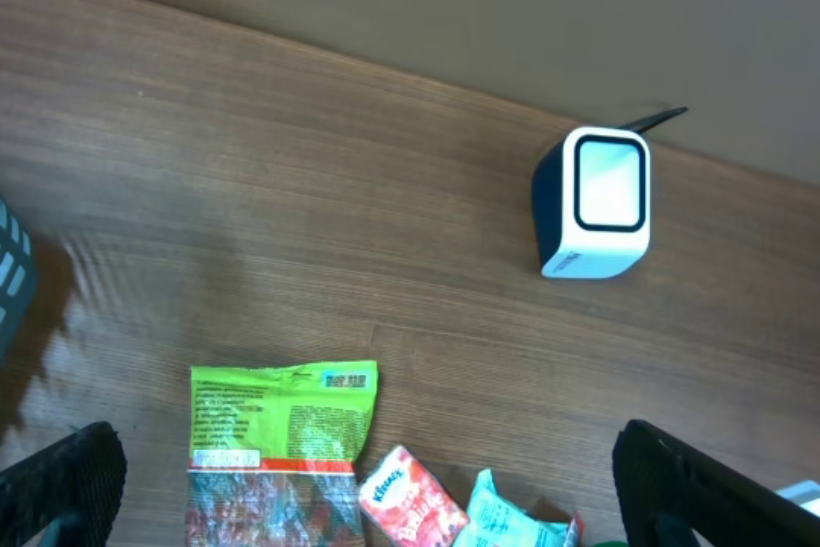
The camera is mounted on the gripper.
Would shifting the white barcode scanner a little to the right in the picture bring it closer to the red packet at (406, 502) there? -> no
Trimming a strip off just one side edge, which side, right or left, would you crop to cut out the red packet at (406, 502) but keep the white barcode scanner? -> left
